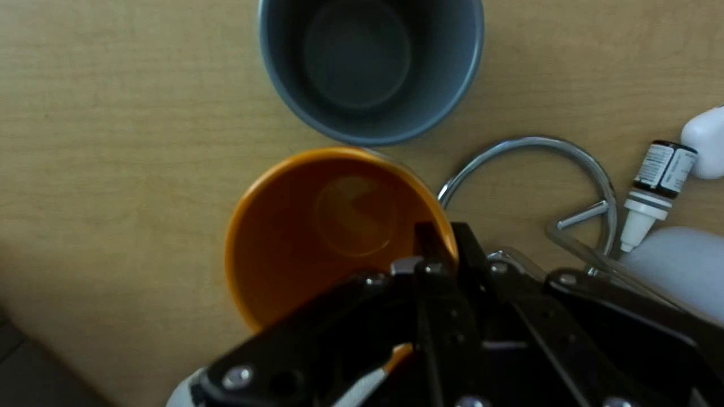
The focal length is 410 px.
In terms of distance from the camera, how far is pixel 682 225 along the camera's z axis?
30.1 centimetres

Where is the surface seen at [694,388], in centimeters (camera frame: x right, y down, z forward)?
(7.3, 4.0, 9.2)

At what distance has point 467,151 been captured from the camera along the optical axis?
0.271 meters

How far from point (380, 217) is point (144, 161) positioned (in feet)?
0.480

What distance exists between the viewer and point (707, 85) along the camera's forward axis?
277 millimetres

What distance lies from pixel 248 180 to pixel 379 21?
124 mm

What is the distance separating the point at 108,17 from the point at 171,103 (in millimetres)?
54

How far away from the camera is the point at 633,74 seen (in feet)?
0.884

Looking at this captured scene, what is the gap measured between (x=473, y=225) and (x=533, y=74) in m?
0.104

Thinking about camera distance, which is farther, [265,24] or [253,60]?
[253,60]

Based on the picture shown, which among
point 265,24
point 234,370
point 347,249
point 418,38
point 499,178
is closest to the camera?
point 234,370

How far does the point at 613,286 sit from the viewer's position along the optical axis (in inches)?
4.63

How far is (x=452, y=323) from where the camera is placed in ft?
0.310

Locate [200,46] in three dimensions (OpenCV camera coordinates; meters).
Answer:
(-0.094, -0.091, 0.237)

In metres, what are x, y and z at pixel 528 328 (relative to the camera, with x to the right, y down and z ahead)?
(0.036, 0.028, 0.093)

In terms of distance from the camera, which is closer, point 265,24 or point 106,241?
point 265,24

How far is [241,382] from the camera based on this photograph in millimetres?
83

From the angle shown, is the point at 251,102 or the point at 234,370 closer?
the point at 234,370

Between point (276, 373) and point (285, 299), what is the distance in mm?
110

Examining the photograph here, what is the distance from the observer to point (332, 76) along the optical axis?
24.5 cm

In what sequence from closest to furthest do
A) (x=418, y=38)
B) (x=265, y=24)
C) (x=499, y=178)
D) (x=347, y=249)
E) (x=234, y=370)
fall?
(x=234, y=370)
(x=265, y=24)
(x=418, y=38)
(x=347, y=249)
(x=499, y=178)

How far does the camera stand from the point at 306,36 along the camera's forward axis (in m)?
0.238

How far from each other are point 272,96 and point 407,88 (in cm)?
8.1
